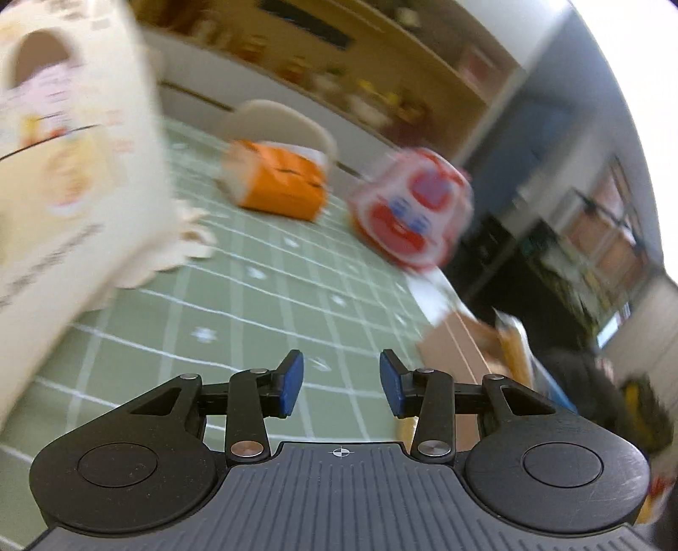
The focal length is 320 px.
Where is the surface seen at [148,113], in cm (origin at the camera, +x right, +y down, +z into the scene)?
(-14.5, -12.6, 18.4)

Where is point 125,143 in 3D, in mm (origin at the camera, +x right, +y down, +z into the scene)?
(-145, -93, 163)

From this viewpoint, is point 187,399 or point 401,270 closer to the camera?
point 187,399

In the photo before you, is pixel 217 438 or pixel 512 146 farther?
pixel 512 146

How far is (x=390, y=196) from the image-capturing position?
531mm

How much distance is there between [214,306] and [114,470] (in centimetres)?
20.0

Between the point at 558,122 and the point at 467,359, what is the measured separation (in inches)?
109.71

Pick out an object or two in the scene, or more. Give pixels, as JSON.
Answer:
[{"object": "big cream printed carton", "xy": [72, 169]}]

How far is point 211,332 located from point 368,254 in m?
0.352

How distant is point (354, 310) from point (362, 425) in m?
0.155

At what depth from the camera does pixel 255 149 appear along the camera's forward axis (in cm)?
38.2

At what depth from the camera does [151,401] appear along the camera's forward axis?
0.074 metres

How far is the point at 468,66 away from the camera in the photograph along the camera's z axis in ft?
3.854

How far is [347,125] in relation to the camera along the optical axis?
1.191 meters

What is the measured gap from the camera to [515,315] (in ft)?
6.357

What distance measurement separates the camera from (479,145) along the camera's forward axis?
2.714 metres

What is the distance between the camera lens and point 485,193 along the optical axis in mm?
2521

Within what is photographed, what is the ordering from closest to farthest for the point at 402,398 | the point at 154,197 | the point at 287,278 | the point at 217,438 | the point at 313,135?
1. the point at 402,398
2. the point at 217,438
3. the point at 154,197
4. the point at 287,278
5. the point at 313,135
